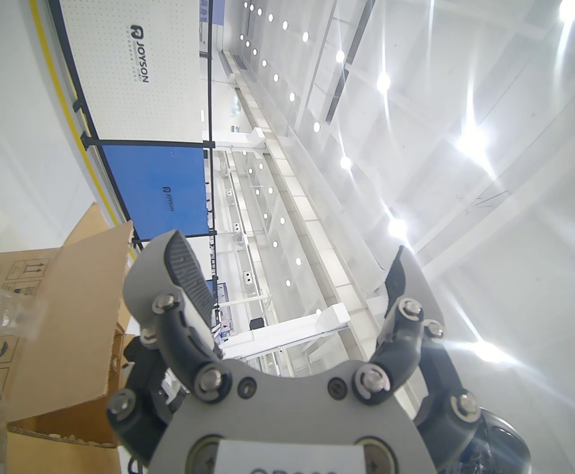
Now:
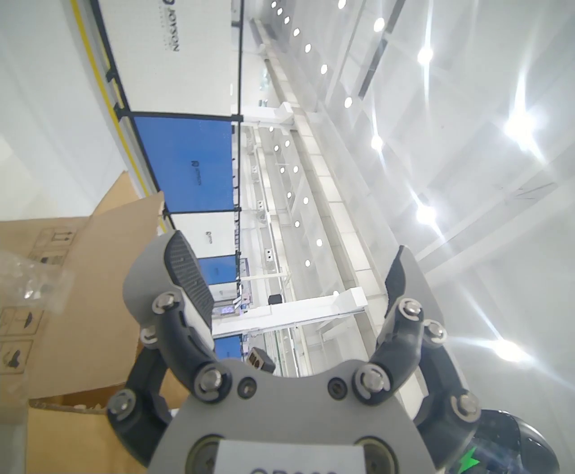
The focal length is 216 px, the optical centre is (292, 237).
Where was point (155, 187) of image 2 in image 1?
[124, 217]
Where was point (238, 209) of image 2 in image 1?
[213, 233]
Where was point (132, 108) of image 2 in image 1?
[100, 137]
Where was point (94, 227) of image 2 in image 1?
[65, 258]
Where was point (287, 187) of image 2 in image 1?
[263, 209]
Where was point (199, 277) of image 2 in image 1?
on the gripper
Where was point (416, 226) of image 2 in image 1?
[388, 239]
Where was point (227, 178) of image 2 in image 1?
[200, 202]
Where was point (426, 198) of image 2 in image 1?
[396, 212]
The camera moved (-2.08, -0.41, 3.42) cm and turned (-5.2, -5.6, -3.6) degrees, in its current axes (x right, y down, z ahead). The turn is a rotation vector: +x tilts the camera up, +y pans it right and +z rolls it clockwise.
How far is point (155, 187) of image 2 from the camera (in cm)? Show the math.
Match in image 1: (124, 217)
Lens distortion: too large to triangulate
Depth ≈ 268.6 cm
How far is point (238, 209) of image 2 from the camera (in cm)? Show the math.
Match in image 1: (213, 233)
Lens distortion: small
Without the rotation = (213, 233) rotated by (5.2, 5.6, 3.6) degrees = (237, 210)
Disparity in x = 237 − 238 = -1 px, too small to triangulate
Depth ≈ 328.4 cm
